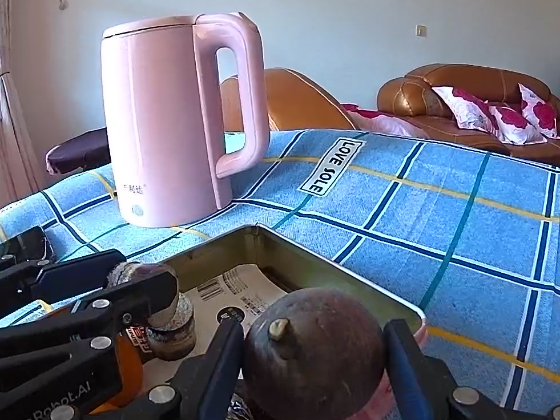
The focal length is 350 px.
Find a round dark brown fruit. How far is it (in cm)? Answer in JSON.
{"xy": [314, 354], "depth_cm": 9.5}
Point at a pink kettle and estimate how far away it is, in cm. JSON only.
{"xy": [162, 91], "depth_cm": 29.0}
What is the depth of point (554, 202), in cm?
27.7
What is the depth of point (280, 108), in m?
1.080
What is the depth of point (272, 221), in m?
0.338
